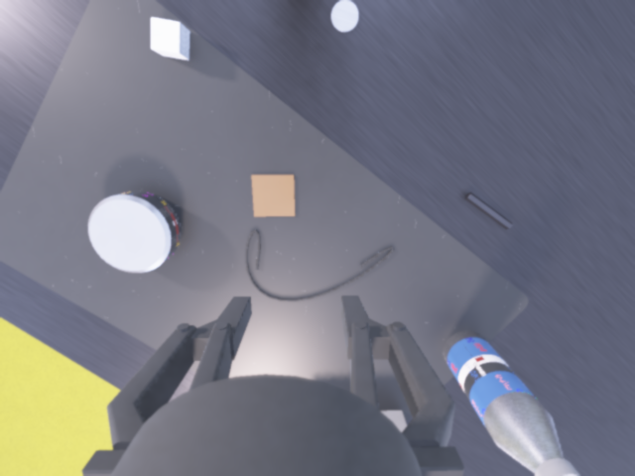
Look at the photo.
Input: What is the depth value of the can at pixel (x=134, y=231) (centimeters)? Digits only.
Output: 32.4
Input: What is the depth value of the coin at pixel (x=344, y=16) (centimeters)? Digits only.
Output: 29.9
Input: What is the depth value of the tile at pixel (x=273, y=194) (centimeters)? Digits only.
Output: 34.7
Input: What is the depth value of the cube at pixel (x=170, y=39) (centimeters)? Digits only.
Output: 28.3
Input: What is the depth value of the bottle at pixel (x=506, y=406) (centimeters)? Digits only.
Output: 29.4
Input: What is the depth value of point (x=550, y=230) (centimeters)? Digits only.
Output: 36.5
